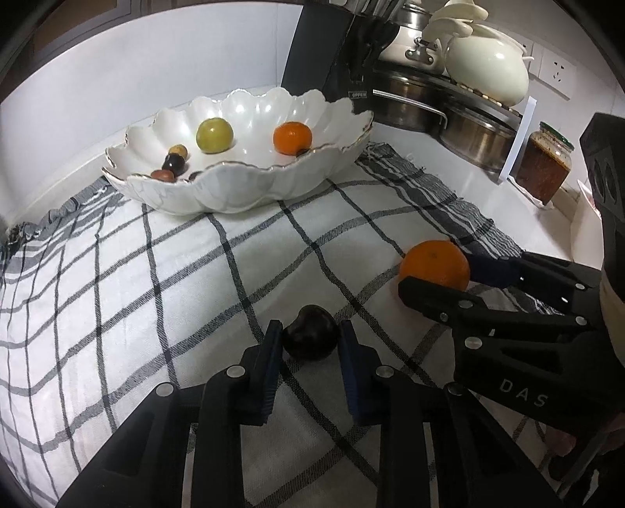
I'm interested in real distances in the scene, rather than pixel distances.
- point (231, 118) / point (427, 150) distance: 31.6cm.
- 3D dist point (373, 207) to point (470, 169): 25.5cm.
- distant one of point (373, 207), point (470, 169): Point (470, 169).
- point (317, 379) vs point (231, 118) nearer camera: Point (317, 379).
